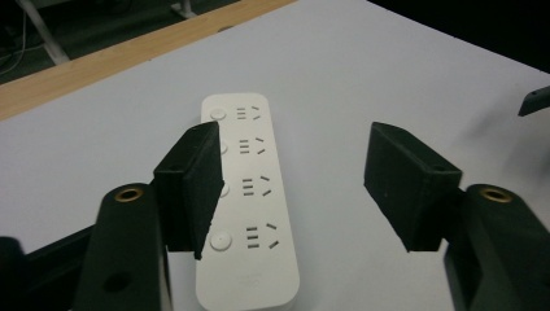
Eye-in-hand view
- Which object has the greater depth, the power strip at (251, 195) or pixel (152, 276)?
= power strip at (251, 195)
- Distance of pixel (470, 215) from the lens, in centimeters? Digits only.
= 6.8
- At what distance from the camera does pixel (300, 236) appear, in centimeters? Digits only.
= 23.4
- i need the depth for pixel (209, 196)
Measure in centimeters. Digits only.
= 9.1
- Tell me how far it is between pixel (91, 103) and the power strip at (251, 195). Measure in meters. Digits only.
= 0.231
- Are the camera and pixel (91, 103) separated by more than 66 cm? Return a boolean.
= False
